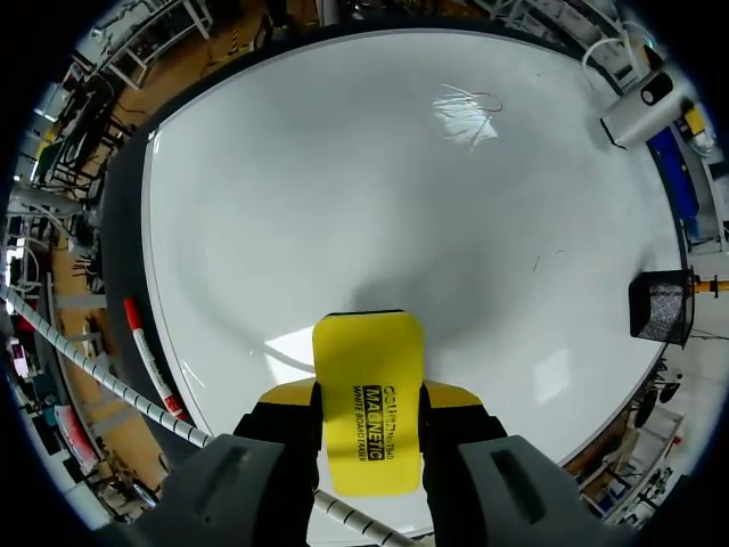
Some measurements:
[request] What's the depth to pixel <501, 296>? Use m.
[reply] 0.164
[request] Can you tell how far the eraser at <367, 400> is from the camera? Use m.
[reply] 0.092
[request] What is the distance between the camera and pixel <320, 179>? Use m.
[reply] 0.168
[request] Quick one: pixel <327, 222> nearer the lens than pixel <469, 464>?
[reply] no
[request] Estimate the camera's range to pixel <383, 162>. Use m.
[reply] 0.168
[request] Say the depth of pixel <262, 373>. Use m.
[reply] 0.162
